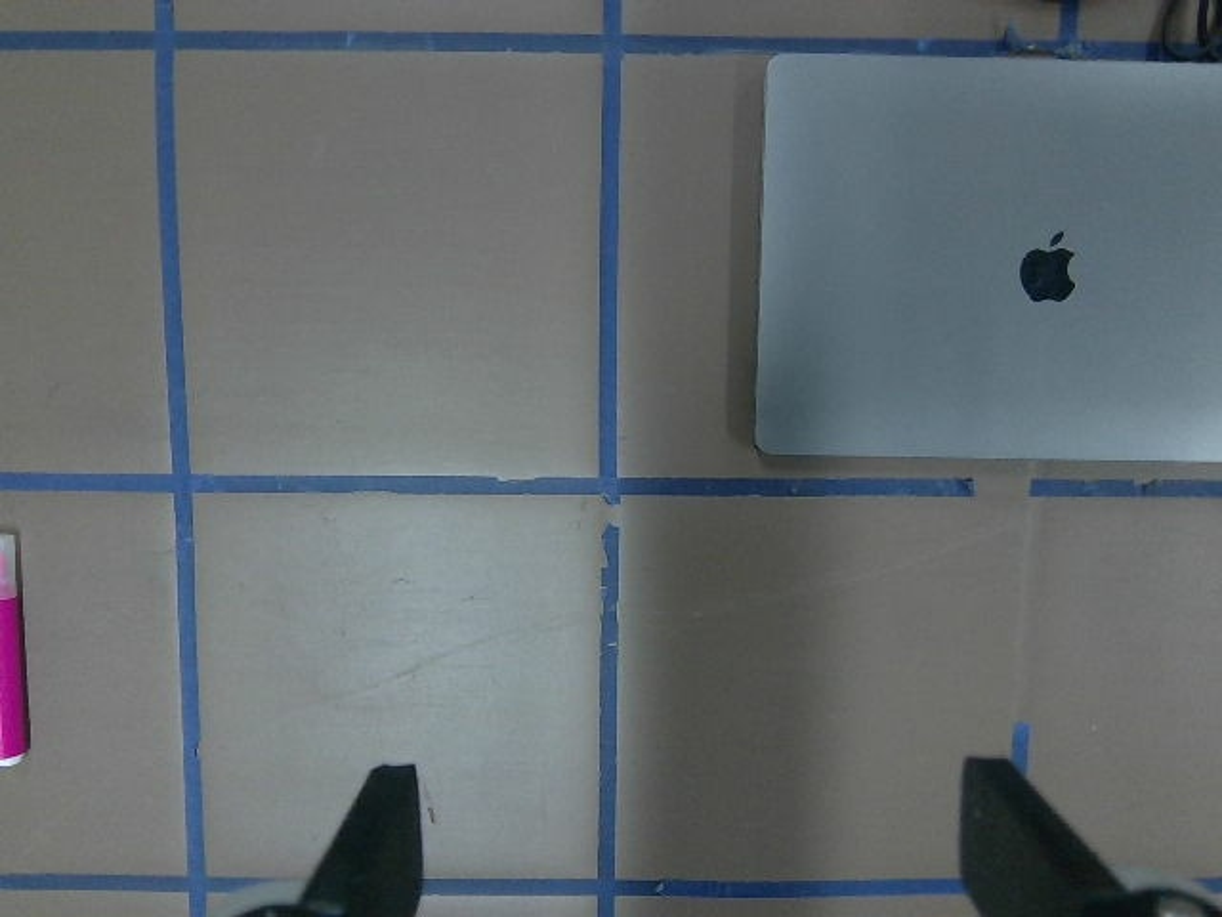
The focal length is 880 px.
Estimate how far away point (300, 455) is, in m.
0.490
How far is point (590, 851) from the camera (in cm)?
51.8
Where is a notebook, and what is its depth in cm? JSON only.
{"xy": [995, 266], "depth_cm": 47.6}
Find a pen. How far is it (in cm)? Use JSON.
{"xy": [10, 648], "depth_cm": 49.3}
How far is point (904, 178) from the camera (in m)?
0.470
